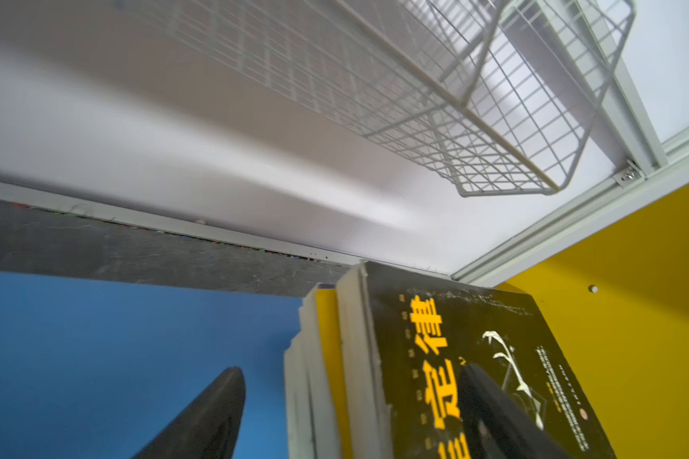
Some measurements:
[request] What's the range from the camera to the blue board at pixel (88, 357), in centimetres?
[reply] Roughly 12.3 cm.
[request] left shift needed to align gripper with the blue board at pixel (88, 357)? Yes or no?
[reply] yes
